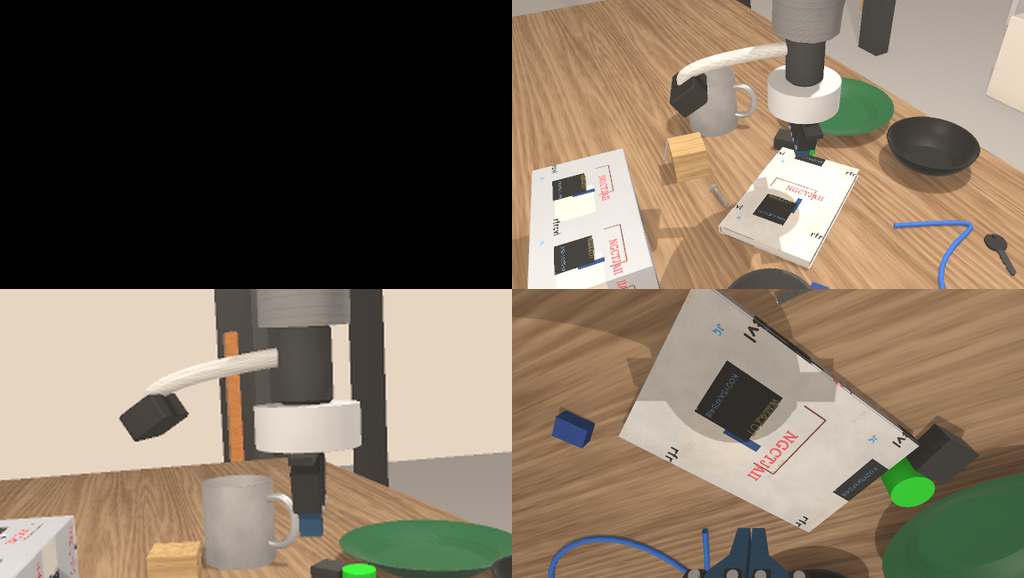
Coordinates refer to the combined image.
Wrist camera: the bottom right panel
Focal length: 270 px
**How far forward is the plate seen at (x=963, y=535), measured from the fingertips along where the gripper points?**
8 cm.

**How far forward is the cylinder, measured from the fingertips along where the gripper points?**
7 cm.

**Left/right offset of the plate seen at (x=963, y=535) with respect to the end effector?**
Right by 19 cm.

**Tell me the sideways offset of the cylinder relative to the end effector.**
Right by 11 cm.

